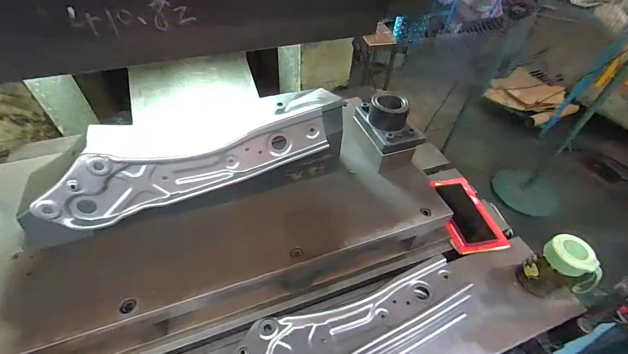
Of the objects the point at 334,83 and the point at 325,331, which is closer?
the point at 325,331

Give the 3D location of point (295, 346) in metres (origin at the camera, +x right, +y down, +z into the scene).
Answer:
(-0.027, 0.248, 0.446)

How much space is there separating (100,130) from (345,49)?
2.325ft

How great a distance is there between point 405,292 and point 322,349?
6.65 inches

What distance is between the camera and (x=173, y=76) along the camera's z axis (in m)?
1.189

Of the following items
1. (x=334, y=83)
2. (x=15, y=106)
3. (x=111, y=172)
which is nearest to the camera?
(x=111, y=172)

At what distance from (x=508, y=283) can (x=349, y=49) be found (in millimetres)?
746

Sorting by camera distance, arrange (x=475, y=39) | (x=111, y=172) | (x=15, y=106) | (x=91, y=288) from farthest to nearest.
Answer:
(x=475, y=39) > (x=15, y=106) > (x=91, y=288) > (x=111, y=172)

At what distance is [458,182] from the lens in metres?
0.778

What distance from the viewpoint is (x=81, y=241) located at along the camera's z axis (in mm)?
501

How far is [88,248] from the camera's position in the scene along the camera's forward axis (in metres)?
0.504

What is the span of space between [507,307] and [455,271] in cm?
10.8

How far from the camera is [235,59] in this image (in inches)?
49.26

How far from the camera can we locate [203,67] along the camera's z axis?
1.232 meters

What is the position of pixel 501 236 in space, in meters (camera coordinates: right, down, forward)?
(0.410, 0.131, 0.665)

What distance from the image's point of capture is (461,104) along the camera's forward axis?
2071 mm

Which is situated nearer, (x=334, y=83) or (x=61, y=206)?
(x=61, y=206)

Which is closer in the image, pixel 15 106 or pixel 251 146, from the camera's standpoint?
pixel 251 146

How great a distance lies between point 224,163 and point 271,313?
0.293 m

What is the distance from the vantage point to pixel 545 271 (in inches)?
22.56

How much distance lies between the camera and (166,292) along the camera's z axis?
1.861 ft

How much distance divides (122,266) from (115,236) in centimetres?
5.3

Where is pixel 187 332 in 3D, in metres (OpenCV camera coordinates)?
(-0.213, 0.261, 0.512)
